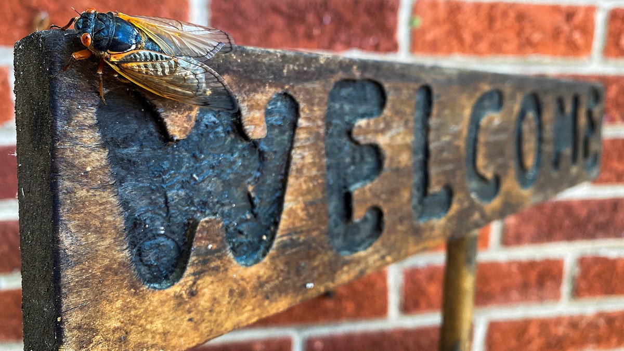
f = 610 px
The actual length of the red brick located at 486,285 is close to 19 cm.
